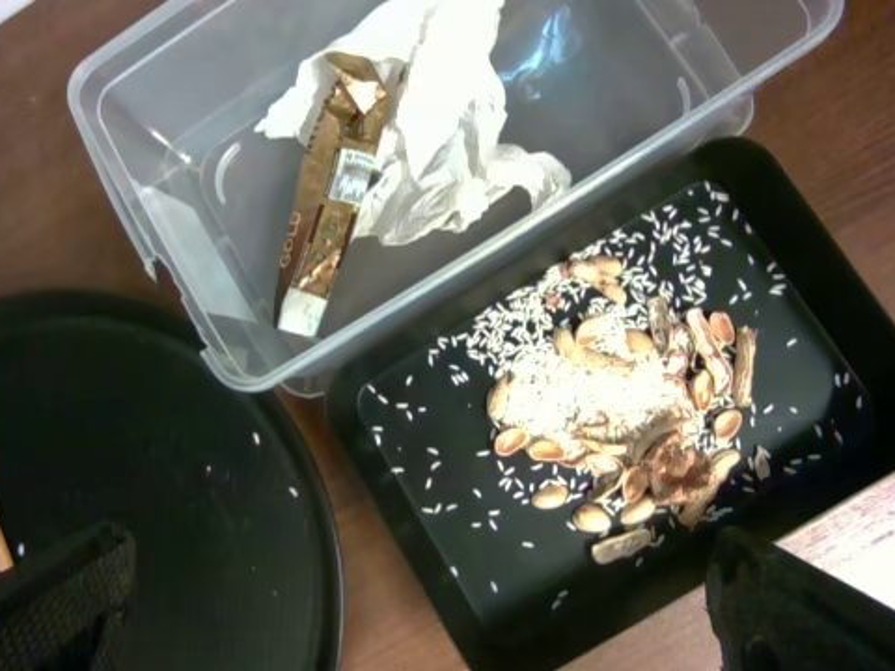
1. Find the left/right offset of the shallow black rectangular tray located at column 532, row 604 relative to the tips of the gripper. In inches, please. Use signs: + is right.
2.5
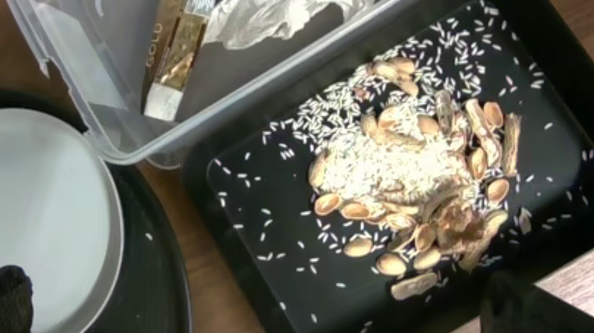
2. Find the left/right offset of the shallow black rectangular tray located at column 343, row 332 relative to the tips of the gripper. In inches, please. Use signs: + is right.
2.5
